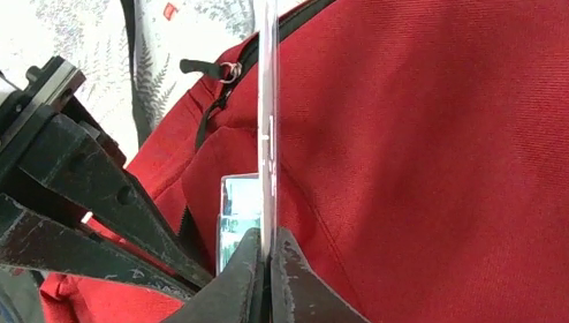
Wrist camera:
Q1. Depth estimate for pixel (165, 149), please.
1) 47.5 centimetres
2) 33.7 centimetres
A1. 2

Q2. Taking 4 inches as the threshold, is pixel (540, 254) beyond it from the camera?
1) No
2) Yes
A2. 2

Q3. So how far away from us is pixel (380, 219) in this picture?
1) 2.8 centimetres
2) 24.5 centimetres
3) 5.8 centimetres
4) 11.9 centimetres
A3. 2

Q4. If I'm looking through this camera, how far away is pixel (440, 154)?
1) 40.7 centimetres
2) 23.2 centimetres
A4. 2

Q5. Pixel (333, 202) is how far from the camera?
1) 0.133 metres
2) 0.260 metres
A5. 2

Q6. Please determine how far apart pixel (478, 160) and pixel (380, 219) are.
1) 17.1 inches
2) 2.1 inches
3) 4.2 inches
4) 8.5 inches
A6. 2

